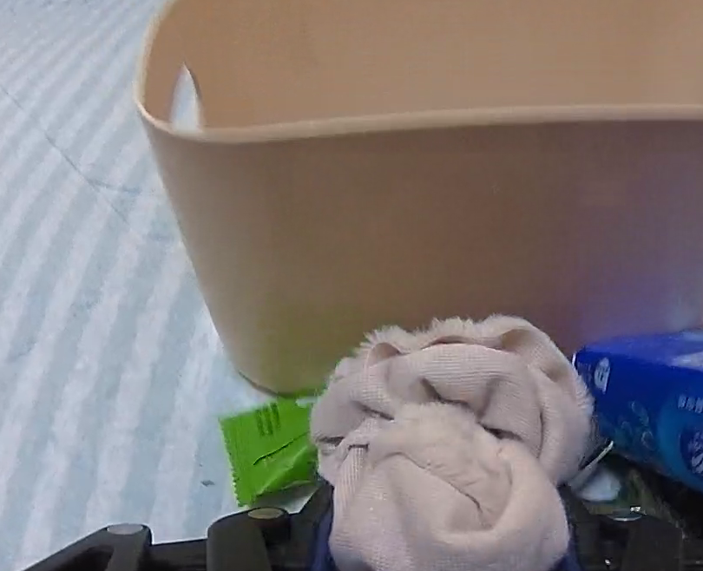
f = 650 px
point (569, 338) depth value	224 mm
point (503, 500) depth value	105 mm
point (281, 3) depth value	308 mm
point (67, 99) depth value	401 mm
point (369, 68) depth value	337 mm
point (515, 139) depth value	156 mm
